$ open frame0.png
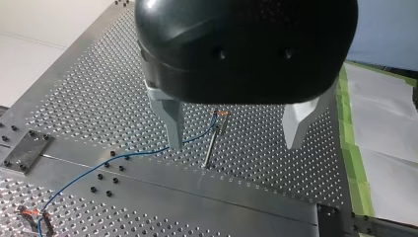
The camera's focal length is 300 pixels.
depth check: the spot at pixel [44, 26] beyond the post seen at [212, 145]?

Yes

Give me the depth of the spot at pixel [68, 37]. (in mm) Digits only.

1833

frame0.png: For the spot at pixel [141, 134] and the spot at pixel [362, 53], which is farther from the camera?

spot at pixel [362, 53]

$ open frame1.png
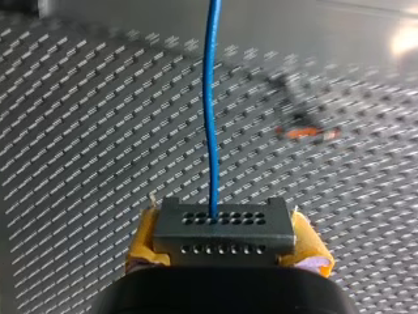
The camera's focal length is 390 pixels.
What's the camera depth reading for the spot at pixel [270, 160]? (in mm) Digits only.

435

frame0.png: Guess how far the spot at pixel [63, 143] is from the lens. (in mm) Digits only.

628

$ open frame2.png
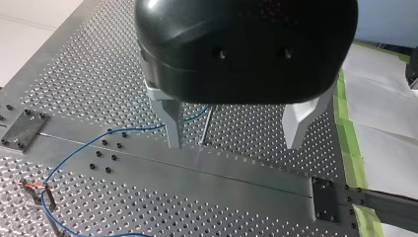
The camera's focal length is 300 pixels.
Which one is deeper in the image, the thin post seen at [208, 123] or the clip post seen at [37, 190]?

thin post

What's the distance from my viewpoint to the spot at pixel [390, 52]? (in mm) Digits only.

1115

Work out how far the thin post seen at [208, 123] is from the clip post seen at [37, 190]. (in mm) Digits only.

336

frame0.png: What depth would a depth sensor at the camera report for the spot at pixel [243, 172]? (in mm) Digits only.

667

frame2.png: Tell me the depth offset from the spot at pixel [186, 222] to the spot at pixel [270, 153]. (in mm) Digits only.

143

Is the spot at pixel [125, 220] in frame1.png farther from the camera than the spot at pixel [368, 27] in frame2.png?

No

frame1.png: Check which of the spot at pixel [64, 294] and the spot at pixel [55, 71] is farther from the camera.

spot at pixel [64, 294]

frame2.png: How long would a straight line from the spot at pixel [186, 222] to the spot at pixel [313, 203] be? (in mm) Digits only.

267

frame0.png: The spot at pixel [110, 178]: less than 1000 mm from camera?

Yes

